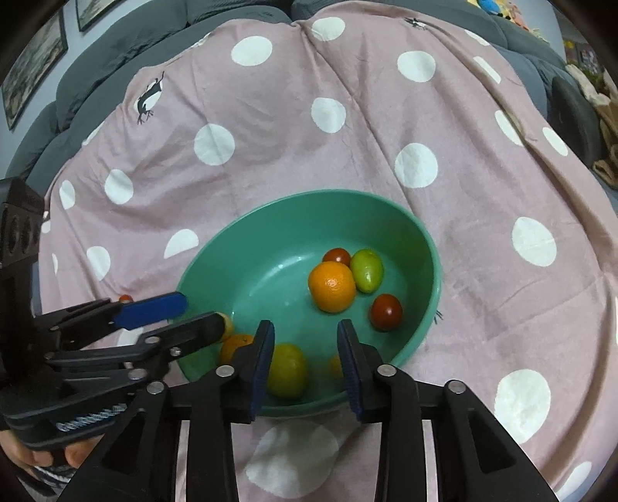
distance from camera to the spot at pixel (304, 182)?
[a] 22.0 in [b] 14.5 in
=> b
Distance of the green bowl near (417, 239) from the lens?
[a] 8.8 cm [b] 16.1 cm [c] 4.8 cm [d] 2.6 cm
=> b
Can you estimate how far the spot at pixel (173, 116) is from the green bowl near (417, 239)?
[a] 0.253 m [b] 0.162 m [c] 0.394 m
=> c
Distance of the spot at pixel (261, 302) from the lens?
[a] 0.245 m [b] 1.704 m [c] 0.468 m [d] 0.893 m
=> a
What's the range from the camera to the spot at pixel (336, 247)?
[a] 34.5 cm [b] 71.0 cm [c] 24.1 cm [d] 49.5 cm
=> c
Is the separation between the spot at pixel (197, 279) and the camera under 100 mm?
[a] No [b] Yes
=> a
